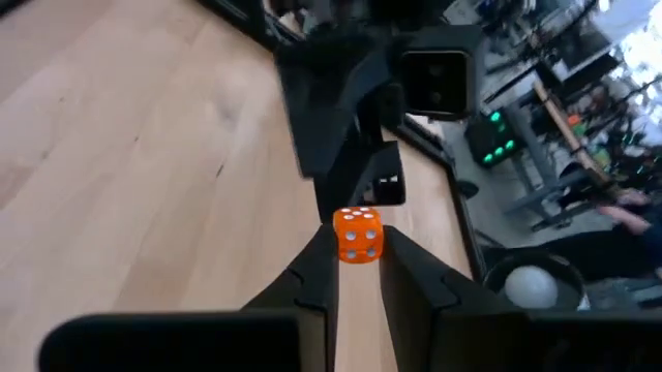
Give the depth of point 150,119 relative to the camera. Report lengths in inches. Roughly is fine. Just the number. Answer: 14
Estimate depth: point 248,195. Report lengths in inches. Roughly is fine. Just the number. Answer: 15
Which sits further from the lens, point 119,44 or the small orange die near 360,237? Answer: point 119,44
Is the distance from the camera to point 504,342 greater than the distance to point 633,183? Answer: No.
